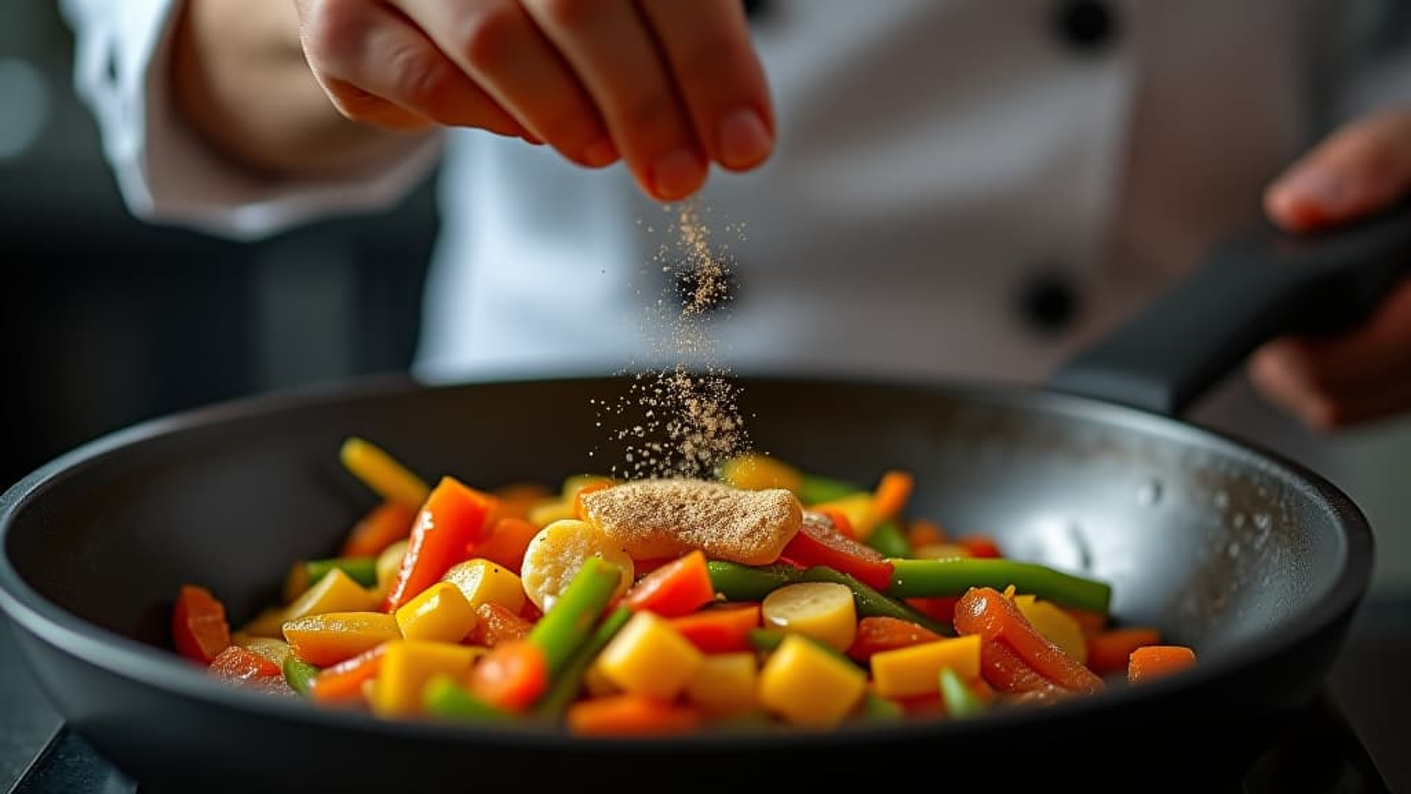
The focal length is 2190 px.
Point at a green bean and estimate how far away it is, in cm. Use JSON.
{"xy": [996, 578], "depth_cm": 55.4}
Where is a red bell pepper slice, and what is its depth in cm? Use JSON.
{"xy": [438, 539], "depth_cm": 54.9}
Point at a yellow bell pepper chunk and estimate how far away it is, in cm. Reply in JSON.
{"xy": [338, 634], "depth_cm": 51.0}
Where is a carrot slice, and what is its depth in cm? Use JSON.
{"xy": [1020, 638], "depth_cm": 51.4}
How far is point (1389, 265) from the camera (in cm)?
69.7
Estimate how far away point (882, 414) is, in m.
0.67
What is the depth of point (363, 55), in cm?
46.7
